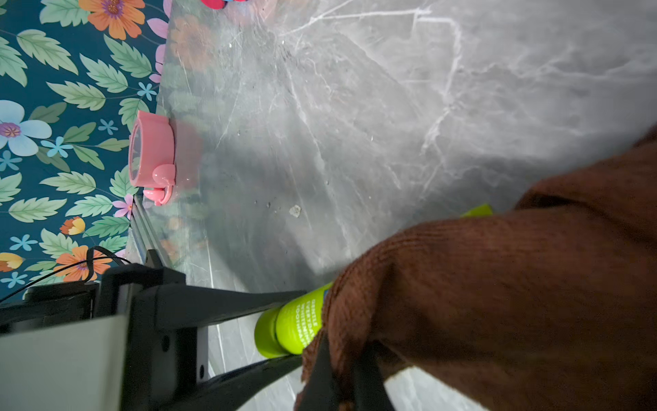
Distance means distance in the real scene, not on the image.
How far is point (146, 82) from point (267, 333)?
62.2 cm

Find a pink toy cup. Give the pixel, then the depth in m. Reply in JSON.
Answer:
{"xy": [153, 156], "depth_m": 0.361}

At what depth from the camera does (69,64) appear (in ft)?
1.45

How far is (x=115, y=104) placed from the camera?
49.6 cm

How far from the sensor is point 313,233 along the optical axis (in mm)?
161

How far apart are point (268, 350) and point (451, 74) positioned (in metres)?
0.18

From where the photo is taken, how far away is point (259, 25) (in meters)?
0.22

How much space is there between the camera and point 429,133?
0.376 feet

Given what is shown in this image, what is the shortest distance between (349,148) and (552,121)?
0.307ft

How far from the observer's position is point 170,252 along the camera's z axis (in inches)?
14.26

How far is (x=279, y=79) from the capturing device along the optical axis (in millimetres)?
197

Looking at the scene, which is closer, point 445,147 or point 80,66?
point 445,147

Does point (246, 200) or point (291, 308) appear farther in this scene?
point (246, 200)

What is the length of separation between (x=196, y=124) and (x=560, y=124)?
0.37 meters

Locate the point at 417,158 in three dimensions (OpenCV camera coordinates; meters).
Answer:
(0.041, -0.020, 0.118)

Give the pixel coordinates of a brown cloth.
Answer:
(498, 285)

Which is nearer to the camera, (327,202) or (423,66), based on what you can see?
(423,66)

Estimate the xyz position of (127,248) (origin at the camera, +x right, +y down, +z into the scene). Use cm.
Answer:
(-49.7, 10.6, 54.6)

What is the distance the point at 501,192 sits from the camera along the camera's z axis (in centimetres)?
9.5
